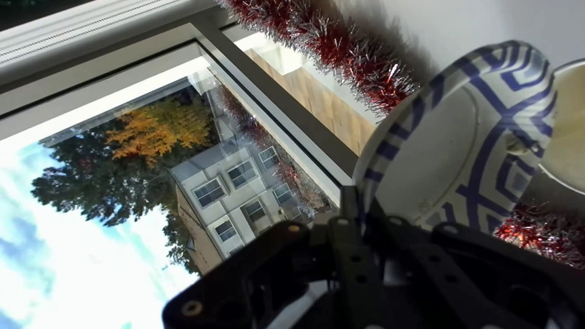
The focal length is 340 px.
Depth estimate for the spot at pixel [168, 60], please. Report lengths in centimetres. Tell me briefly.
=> The depth is 97.3cm.
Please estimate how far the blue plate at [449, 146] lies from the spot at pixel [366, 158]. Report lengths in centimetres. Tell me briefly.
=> approx 7.3cm
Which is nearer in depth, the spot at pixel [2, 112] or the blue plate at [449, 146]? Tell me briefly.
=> The blue plate at [449, 146] is in front.
